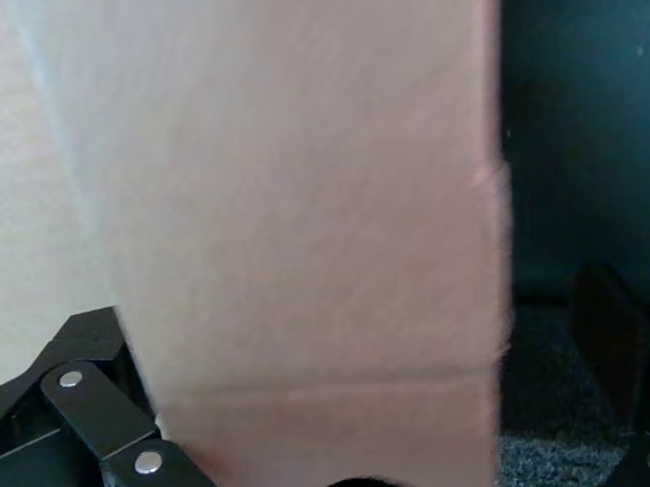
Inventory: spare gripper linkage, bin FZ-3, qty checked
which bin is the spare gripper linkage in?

The spare gripper linkage is in bin FZ-3.

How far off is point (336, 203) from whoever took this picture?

Point (336, 203) sits about 0.088 metres away.

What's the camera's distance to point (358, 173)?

0.086 metres from the camera.

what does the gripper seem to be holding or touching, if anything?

a tan, cardboard-like piece

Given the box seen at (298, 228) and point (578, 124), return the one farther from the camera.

It would be point (578, 124).

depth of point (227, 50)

Roughly 0.080 metres from the viewpoint.

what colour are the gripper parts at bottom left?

The gripper parts are black with silver pins.

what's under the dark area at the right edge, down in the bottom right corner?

a speckled, carpet-like surface

